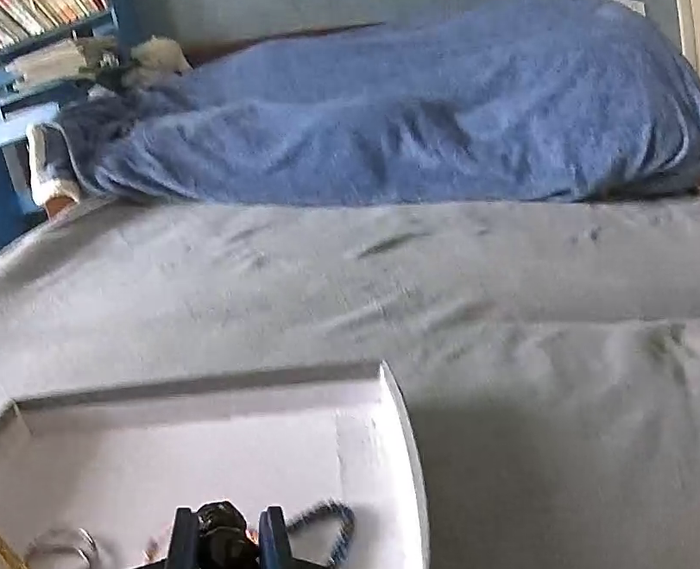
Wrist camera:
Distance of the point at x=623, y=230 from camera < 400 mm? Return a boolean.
false
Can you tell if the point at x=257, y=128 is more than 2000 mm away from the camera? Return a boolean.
false
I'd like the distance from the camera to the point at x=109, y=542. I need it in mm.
~261 mm
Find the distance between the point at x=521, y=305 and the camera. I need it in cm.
~51.4 cm
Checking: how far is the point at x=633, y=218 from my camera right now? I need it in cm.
~76.0 cm
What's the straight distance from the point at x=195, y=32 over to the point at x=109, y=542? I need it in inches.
~69.4 in
